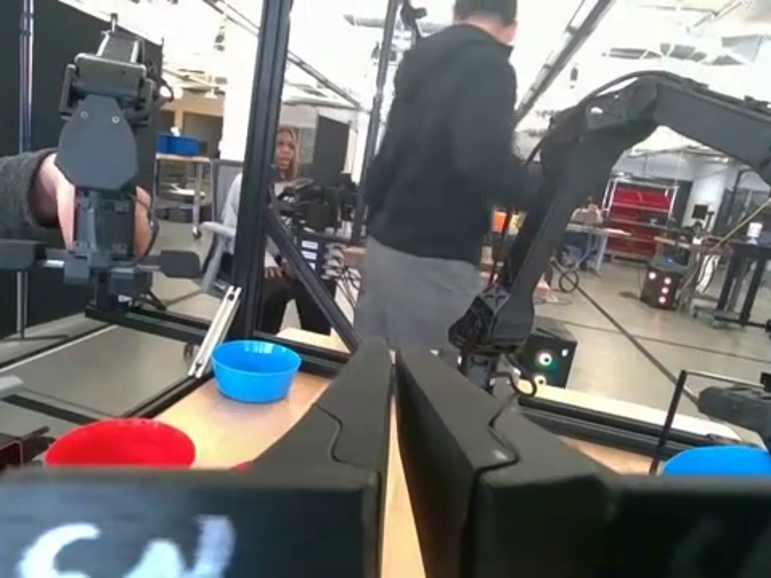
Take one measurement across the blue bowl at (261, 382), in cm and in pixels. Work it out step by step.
Actual size: about 9.0 cm
Edge pixels: (214, 371), (296, 371)
Size in the image = 296 - 214 = 82 px
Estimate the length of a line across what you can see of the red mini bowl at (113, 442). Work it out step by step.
Actual size: about 10.1 cm
Edge pixels: (53, 443), (193, 443)
Size in the image = 193 - 53 = 140 px
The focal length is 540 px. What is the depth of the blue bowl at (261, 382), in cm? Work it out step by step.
Distance from the camera = focal length * actual size / size in the image = 540 * 9.0 / 82 = 59.3 cm
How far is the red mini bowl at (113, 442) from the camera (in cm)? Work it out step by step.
Distance from the camera = focal length * actual size / size in the image = 540 * 10.1 / 140 = 39.0 cm
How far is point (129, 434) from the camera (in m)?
0.432
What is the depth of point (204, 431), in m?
0.523
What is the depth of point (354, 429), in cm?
7.1
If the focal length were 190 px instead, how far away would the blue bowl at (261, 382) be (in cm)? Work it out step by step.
Distance from the camera = focal length * actual size / size in the image = 190 * 9.0 / 82 = 20.9 cm
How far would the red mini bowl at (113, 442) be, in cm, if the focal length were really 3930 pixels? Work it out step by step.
Distance from the camera = focal length * actual size / size in the image = 3930 * 10.1 / 140 = 283.5 cm
